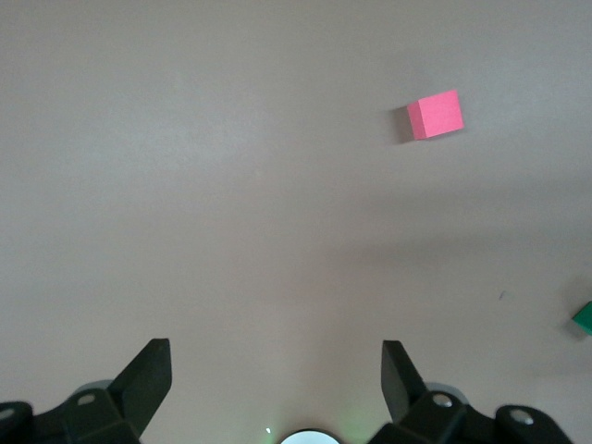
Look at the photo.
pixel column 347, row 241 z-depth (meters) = 0.64
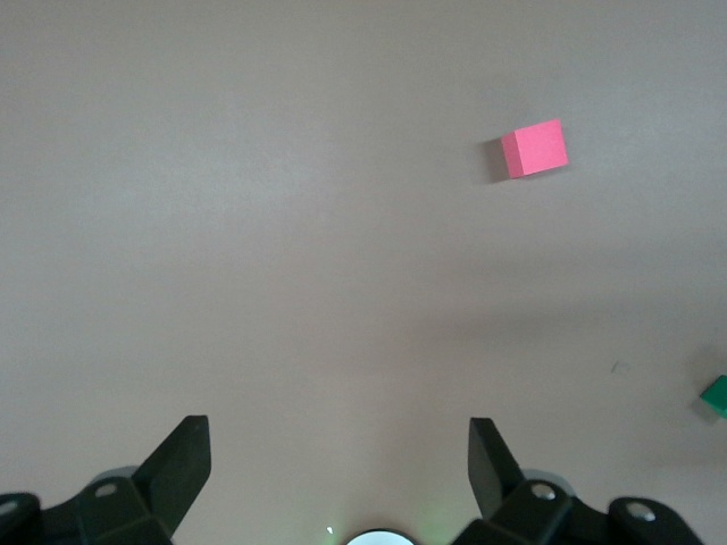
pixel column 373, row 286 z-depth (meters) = 0.65
